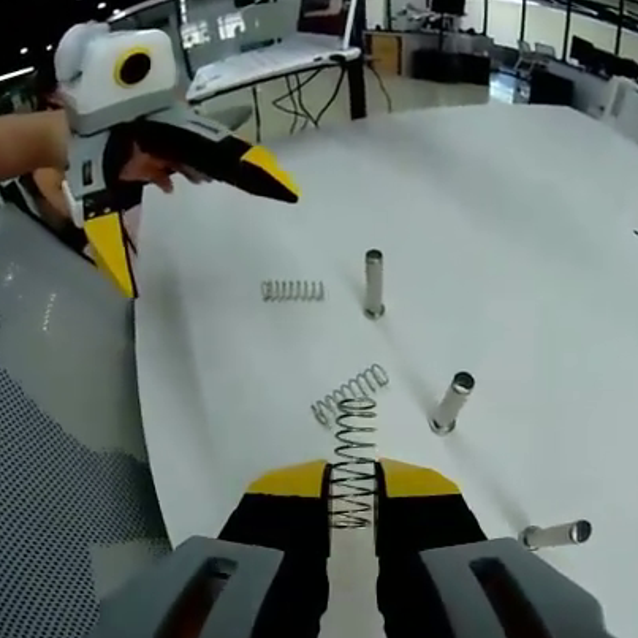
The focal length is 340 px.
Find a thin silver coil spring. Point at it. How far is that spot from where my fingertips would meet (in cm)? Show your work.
Where the fingertips would meet: pixel (351, 472), depth ≈ 12.5 cm
Thin silver coil spring: pixel (375, 377), depth ≈ 22.3 cm
Ahead = object depth − fingertip depth = 22.3 − 12.5 = 9.8 cm
Right of the fingertips ≈ 1.9 cm
Down from the fingertips ≈ -2.2 cm
Distance = √(ahead² + right² + down²) = √(9.8² + 1.9² + (-2.2)²) = 10.2 cm
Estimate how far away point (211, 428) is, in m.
0.206
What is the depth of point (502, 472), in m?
0.173
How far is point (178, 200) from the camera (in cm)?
41.5
